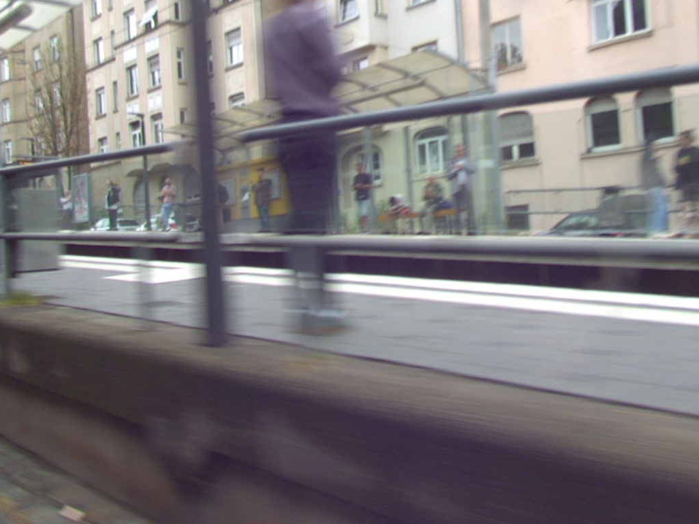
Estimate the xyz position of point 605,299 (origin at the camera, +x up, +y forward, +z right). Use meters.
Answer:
(-0.19, 3.57, 1.34)

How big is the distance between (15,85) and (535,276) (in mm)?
54628

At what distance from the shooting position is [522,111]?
1.92 meters

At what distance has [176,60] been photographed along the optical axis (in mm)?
2871

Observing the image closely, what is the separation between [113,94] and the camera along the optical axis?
44.4m

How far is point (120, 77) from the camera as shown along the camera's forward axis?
41208mm

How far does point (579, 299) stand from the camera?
361 cm

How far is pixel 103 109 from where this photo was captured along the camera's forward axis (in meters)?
45.0

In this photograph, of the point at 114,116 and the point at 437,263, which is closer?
the point at 437,263

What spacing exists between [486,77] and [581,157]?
21.4 m

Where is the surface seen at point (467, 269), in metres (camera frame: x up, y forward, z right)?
(-0.12, 12.71, 2.21)

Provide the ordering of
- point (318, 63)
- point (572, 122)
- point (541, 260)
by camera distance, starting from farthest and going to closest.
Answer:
1. point (572, 122)
2. point (541, 260)
3. point (318, 63)

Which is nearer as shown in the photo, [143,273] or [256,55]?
[256,55]

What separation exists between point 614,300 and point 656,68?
6.88 ft

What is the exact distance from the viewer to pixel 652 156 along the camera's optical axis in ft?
36.5

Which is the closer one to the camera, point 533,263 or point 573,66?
point 573,66

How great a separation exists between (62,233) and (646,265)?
27.5 feet

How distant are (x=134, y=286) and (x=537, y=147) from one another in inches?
156

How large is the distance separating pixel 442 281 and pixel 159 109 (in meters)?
29.4

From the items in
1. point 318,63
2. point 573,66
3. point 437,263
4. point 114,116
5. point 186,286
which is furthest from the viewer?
point 114,116

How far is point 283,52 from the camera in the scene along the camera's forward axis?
3.06 meters

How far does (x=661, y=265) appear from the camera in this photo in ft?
31.8

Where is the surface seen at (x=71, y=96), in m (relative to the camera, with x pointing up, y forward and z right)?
(10.14, 42.26, -17.47)
